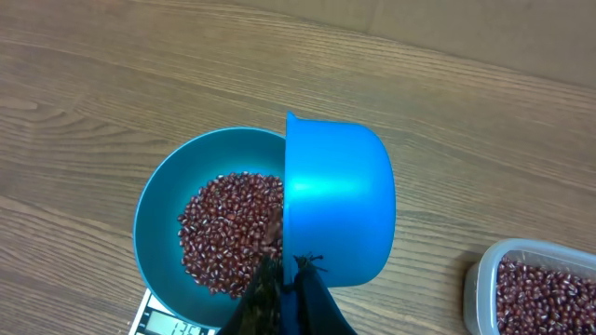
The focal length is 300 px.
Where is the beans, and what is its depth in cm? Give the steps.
Location: (228, 232)
Opposite edges: (229, 294), (231, 173)
Span in pixels = √((231 - 229)² + (294 - 173)²) = 121 px
Real span ≈ 11.8 cm
Depth = focal length · real span / span in pixels = 300 · 11.8 / 121 = 29.3 cm
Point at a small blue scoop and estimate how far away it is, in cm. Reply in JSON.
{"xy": [340, 209], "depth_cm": 9.6}
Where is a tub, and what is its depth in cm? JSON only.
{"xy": [484, 278], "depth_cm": 26.7}
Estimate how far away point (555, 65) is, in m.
0.421
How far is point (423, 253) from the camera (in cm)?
34.2
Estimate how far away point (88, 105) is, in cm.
39.9
